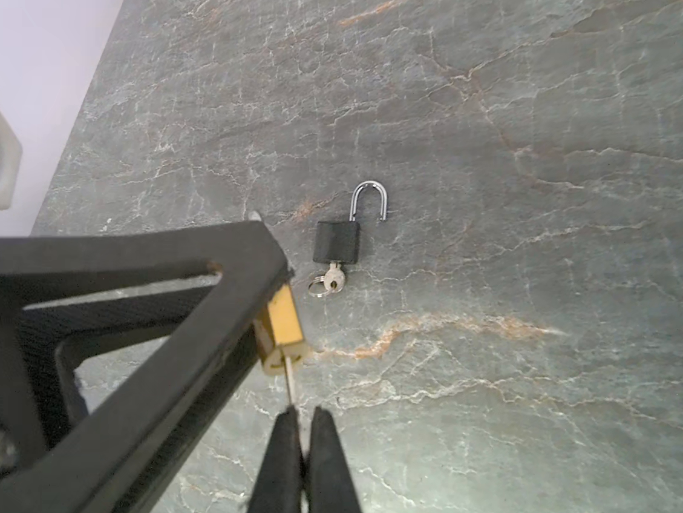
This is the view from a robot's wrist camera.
Query: The point at <627, 194> is how far from the camera?
Result: That's 23.9 centimeters.
Query: How long would a straight line from the point at <199, 214> to the point at <134, 44> be?
Result: The distance is about 30.2 centimeters.
Query: Which has the larger distance to the camera, the point at <550, 168> or the point at <199, 214>?
Result: The farther one is the point at <199, 214>.
Query: If you measured straight from the point at <627, 194> to the point at <550, 168> with a ruler, what would you get?
Result: The distance is about 3.9 centimeters.
Query: How far is the point at <434, 19> from the point at <666, 387>?
Result: Just about 26.2 centimeters.
Query: How far does the camera sit from the point at <134, 44>?
Result: About 50.1 centimeters from the camera.
